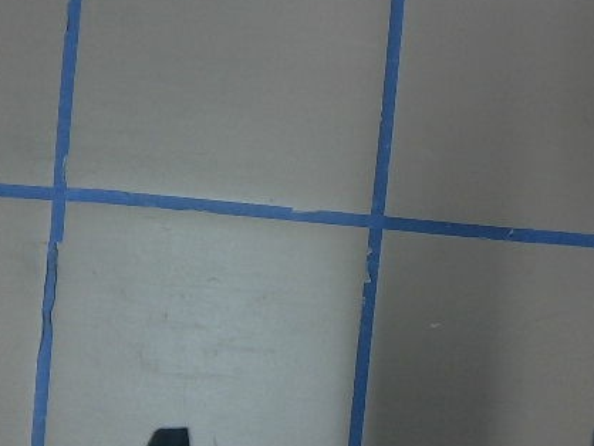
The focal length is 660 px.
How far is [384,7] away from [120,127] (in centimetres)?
22.0

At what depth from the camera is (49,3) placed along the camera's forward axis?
507 mm

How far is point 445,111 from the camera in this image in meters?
0.490

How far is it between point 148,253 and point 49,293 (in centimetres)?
8.3

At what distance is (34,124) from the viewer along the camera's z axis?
0.514 meters

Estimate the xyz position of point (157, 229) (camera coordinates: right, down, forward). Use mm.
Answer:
(-107, 5, 511)

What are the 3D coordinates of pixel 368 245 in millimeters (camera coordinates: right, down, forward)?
(55, 17, 500)

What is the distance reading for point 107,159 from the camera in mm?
511

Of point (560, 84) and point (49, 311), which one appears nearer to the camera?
point (560, 84)

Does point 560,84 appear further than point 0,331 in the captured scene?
No

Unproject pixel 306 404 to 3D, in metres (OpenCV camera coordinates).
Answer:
(0.007, 0.139, 0.510)

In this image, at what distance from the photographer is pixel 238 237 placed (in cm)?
50.7

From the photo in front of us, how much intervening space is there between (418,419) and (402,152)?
0.205m

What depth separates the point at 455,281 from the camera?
49.6 centimetres

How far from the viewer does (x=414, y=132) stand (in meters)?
0.493

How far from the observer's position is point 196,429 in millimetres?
517

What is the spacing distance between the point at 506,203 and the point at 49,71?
363 mm

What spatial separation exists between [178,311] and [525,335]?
0.873ft

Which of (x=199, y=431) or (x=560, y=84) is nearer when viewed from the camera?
(x=560, y=84)

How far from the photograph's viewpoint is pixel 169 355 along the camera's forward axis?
1.692ft

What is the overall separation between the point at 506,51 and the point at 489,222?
13.0 cm
